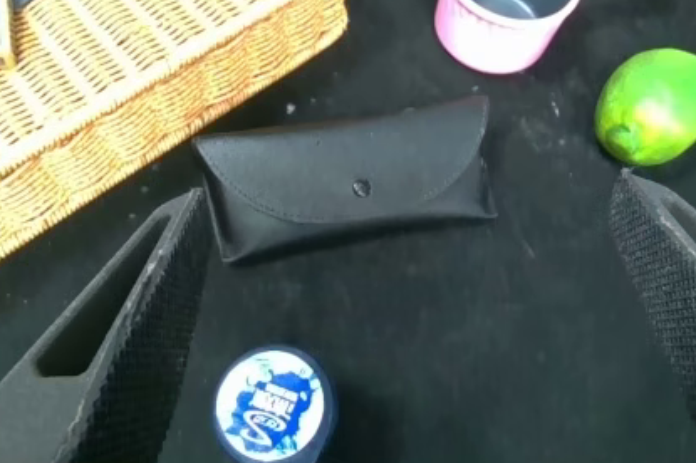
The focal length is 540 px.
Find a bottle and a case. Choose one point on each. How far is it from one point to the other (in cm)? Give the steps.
Bottle: pixel (272, 408), depth ≈ 20.6 cm
Case: pixel (351, 182), depth ≈ 30.0 cm
Gap across the image ≈ 9.7 cm
Depth gap = 30.0 - 20.6 = 9.4 cm
Total distance = sqrt(gap across the image^2 + depth gap^2) = sqrt(9.7^2 + 9.4^2) = 13.5 cm
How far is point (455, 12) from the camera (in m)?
0.343
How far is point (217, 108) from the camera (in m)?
0.335
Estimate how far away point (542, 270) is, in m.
0.321
